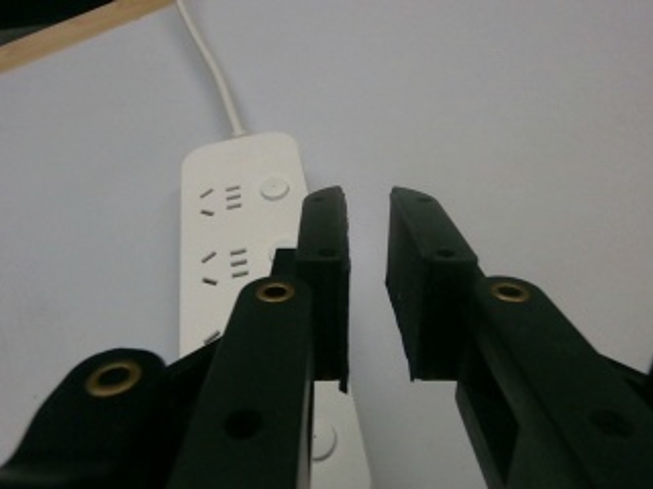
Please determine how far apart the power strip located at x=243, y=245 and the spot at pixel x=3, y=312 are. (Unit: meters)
0.147 meters
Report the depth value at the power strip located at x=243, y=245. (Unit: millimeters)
221 millimeters
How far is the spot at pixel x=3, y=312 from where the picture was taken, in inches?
9.8 inches
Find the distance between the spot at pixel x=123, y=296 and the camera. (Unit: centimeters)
24.4 centimeters
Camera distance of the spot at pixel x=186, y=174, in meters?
0.257 meters
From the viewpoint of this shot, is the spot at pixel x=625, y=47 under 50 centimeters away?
yes
